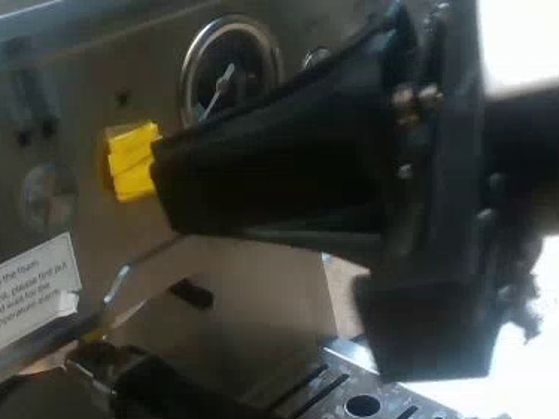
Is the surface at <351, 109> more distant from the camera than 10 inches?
Nope.

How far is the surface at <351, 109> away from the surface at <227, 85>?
3.8 inches.

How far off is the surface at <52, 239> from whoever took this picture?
10.0 inches.

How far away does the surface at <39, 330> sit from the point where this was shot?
10.1 inches.

